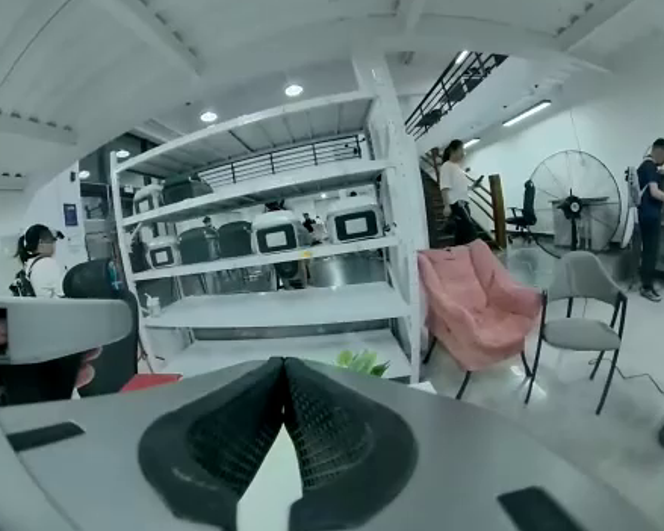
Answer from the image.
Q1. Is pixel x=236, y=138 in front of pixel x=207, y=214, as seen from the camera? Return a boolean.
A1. true

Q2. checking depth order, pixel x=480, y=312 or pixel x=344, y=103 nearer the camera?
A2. pixel x=344, y=103

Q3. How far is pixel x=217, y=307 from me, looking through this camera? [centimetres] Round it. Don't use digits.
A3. one hundred sixty-six centimetres

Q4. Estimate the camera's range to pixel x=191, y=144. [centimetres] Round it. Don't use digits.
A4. one hundred nineteen centimetres

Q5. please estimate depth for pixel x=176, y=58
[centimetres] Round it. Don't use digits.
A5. one hundred twelve centimetres

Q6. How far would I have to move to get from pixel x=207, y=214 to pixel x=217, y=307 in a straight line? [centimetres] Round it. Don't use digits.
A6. eighty-one centimetres

